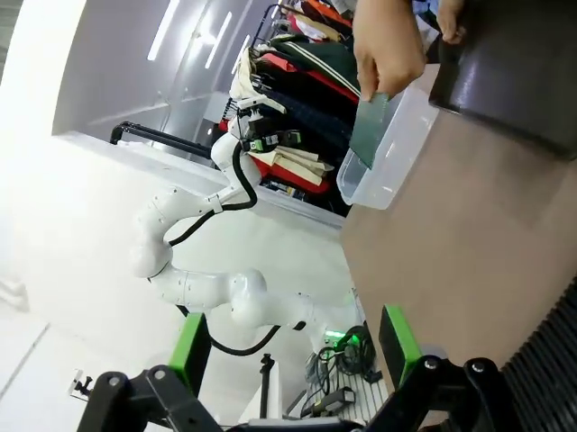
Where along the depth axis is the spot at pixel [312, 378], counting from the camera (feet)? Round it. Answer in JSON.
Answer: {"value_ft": 3}
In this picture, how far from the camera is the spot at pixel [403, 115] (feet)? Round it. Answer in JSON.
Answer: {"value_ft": 2}
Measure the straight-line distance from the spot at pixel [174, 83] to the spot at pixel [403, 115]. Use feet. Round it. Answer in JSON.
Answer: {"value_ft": 13}
